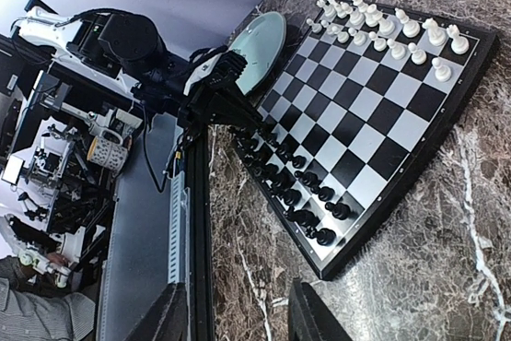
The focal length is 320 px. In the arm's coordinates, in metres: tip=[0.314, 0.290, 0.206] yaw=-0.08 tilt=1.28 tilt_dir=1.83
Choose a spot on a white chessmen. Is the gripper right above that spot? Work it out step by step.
White chessmen: at (460, 44)
Spot straight below the gripper: (425, 306)
Error right in the image ≈ 0.119 m
Error up in the image ≈ 0.191 m
Image right, in the arm's axes = (cos(yaw), sin(yaw)) = (cos(-0.08), sin(-0.08)) = (0.997, -0.080)
Image up, in the arm's axes = (-sin(yaw), cos(yaw)) = (0.080, 0.997)
Move = error right · image right + error up · image up = 0.119 · (0.997, -0.080) + 0.191 · (0.080, 0.997) = (0.134, 0.181) m
Goal = tip + move = (0.314, 0.290) + (0.134, 0.181) = (0.448, 0.471) m
Distance to move = √(0.134² + 0.181²) = 0.225 m
Lined up (within 0.02 m)? 0.225 ≥ 0.02, so no
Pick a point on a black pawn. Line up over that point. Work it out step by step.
Black pawn: at (342, 210)
Spot straight below the gripper: (425, 306)
Error right in the image ≈ -0.051 m
Error up in the image ≈ 0.103 m
Image right, in the arm's axes = (cos(yaw), sin(yaw)) = (cos(-0.08), sin(-0.08)) = (0.997, -0.080)
Image up, in the arm's axes = (-sin(yaw), cos(yaw)) = (0.080, 0.997)
Move = error right · image right + error up · image up = -0.051 · (0.997, -0.080) + 0.103 · (0.080, 0.997) = (-0.043, 0.107) m
Goal = tip + move = (0.314, 0.290) + (-0.043, 0.107) = (0.271, 0.397) m
Distance to move = √((-0.043)² + 0.107²) = 0.115 m
Lined up before moving (within 0.02 m)? 0.115 ≥ 0.02, so no
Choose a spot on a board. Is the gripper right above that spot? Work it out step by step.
Board: at (368, 115)
Spot straight below the gripper: (425, 306)
Error right in the image ≈ 0.001 m
Error up in the image ≈ 0.190 m
Image right, in the arm's axes = (cos(yaw), sin(yaw)) = (cos(-0.08), sin(-0.08)) = (0.997, -0.080)
Image up, in the arm's axes = (-sin(yaw), cos(yaw)) = (0.080, 0.997)
Move = error right · image right + error up · image up = 0.001 · (0.997, -0.080) + 0.190 · (0.080, 0.997) = (0.016, 0.189) m
Goal = tip + move = (0.314, 0.290) + (0.016, 0.189) = (0.330, 0.479) m
Distance to move = √(0.016² + 0.189²) = 0.190 m
Lined up (within 0.02 m)? 0.190 ≥ 0.02, so no
